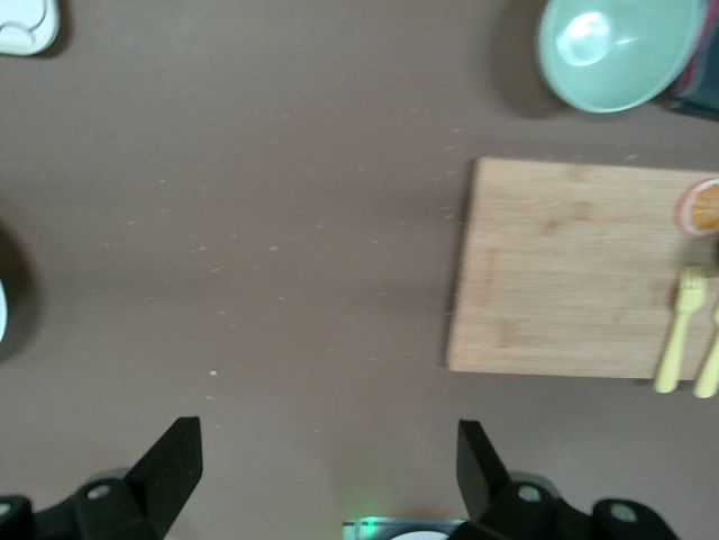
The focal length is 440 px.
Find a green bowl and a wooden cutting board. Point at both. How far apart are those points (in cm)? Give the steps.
Green bowl: at (617, 45), depth ≈ 37.3 cm
Wooden cutting board: at (562, 271), depth ≈ 45.1 cm
Difference across the image ≈ 19.6 cm
Depth difference = 45.1 - 37.3 = 7.8 cm
Total distance = √(difference across the image² + depth difference²) = √(19.6² + 7.8²) = 21.1 cm
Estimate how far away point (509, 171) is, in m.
0.415
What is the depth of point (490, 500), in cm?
11.2
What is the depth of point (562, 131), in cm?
41.4
